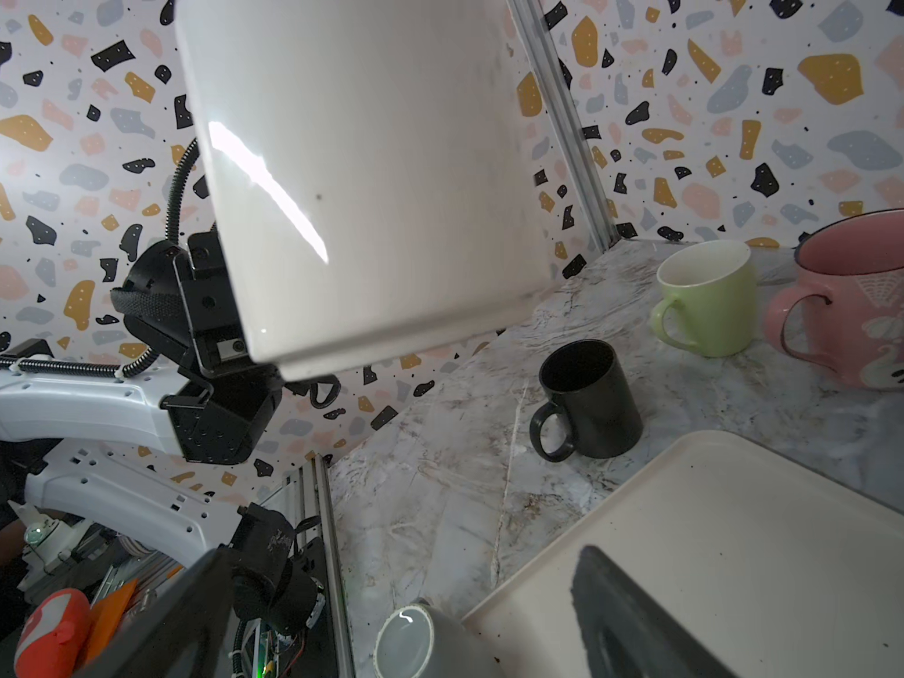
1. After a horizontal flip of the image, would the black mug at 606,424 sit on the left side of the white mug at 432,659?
Yes.
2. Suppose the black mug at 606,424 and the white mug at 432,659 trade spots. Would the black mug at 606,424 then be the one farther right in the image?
No.
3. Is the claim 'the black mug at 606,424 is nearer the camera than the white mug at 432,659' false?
Yes.
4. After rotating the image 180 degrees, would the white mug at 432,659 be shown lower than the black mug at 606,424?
No.
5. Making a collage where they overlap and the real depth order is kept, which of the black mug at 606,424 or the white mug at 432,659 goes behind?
The black mug.
